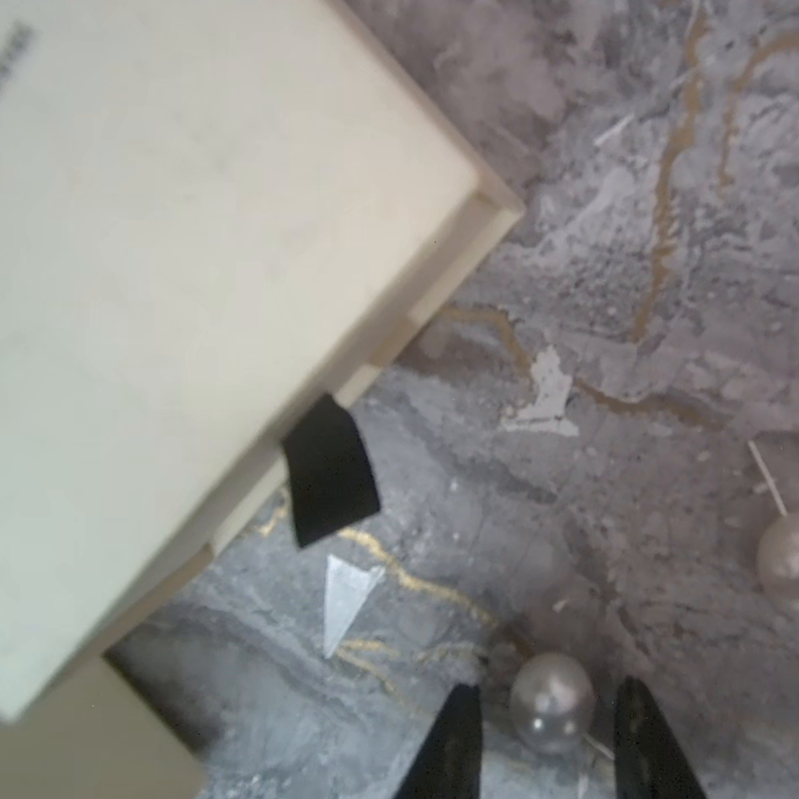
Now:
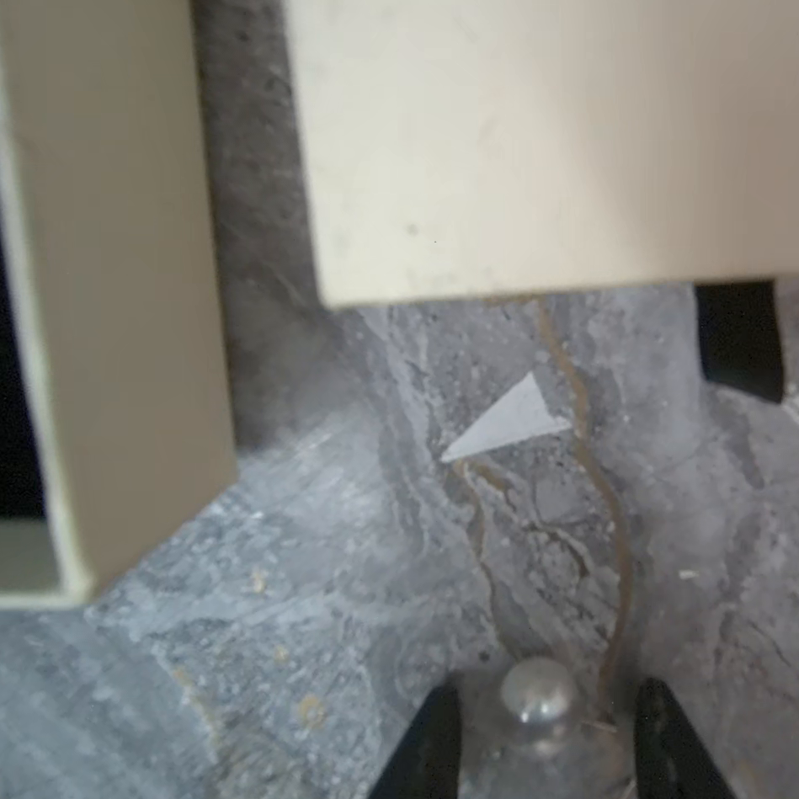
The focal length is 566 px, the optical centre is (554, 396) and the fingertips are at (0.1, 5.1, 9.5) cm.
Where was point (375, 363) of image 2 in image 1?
[236, 628]
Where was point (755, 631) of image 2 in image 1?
[654, 607]
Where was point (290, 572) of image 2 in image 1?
out of view
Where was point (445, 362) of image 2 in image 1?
[274, 592]
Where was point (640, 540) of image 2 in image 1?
[503, 607]
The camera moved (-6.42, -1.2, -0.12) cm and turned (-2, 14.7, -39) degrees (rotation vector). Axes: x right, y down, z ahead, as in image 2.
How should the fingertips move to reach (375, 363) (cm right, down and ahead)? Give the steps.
Same point in image 1: (236, 628)
Lens distortion: small
With the camera's turn undone = (236, 628) rotated by (2, -14.7, 39) degrees = (-76, 295)
Shift in x = -76 - 375 = -451 px
Pixels from centre = -76 - 554 = -630 px
Depth = (focal length * move right - pixels from centre * move ahead) / shift = (566 * (-6.42) - (-630) * (-0.12)) / (-451) = (-3633.72 - 75.6) / (-451) = -3709.32 / (-451) = 8.2 cm
Right of the camera = (x - centre x) * depth / focal length = (375 - 554) * 8.2 / 566 = -2.6 cm
Down from the camera = (y - centre y) * depth / focal length = (363 - 396) * 8.2 / 566 = -0.5 cm
From the fingertips = (right, down, depth) - fingertips = (-2.6, -0.5, 8.2) - (0.1, 5.1, 9.5) = (-2.7, -5.6, -1.3) cm
Between the fingers? no
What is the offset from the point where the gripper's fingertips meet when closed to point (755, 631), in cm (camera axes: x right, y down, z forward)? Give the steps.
Same point in image 1: (654, 607)
Lens distortion: small
With the camera's turn undone = (654, 607) rotated by (2, -14.7, 39) degrees = (369, 558)
Shift in x = 369 - 755 = -386 px
Pixels from centre = 369 - 554 = -185 px
Depth = (focal length * move right - pixels from centre * move ahead) / shift = (566 * (-6.42) - (-185) * (-0.12)) / (-386) = (-3633.72 - 22.2) / (-386) = -3655.92 / (-386) = 9.5 cm
Right of the camera ≈ 3.4 cm
Down from the camera ≈ 3.7 cm
From the fingertips = (right, down, depth) - fingertips = (3.4, 3.7, 9.5) - (0.1, 5.1, 9.5) = (3.3, -1.4, 0.0) cm
Between the fingers? maybe
